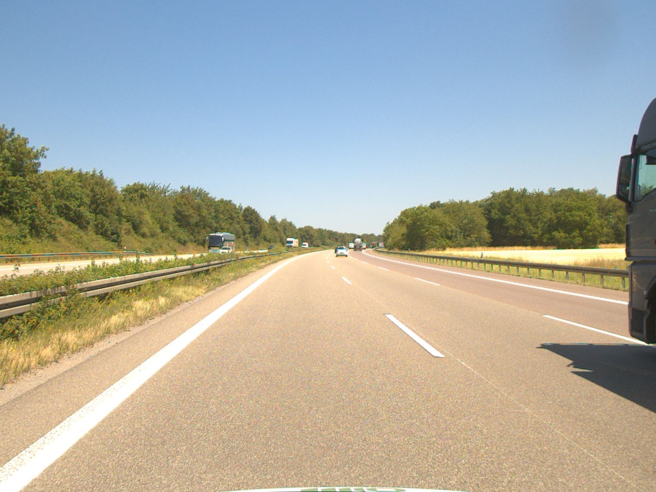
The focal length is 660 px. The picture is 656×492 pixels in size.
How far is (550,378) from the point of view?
7.90 m

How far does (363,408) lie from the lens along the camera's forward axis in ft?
20.6

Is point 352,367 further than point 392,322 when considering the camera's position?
No

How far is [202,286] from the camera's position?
23.5 metres

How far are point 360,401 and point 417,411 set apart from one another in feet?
2.13

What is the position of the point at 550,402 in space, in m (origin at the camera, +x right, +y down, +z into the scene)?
(2.22, 1.48, 6.64)

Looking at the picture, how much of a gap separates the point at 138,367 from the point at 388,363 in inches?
127

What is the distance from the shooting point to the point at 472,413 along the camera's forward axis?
618cm

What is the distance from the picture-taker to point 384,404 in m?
6.54

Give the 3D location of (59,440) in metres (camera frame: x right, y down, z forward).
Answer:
(-2.10, 1.44, 5.15)

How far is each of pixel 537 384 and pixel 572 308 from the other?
10.6 meters

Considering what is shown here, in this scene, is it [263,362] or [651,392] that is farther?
[263,362]

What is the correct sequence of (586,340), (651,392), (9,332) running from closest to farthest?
(651,392)
(9,332)
(586,340)

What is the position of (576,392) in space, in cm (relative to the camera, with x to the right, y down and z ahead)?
(267, 150, 717)

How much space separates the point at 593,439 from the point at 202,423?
128 inches

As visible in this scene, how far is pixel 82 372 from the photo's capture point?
7.82 m

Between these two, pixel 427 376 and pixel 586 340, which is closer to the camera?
pixel 427 376

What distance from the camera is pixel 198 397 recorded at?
675 centimetres

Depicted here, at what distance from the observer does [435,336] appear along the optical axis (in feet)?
37.6

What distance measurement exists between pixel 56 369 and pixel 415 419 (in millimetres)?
4816

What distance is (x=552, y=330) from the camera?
1249 cm

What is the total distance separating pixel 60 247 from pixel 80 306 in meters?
62.4

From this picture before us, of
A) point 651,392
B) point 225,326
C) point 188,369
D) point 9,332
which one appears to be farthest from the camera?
point 225,326
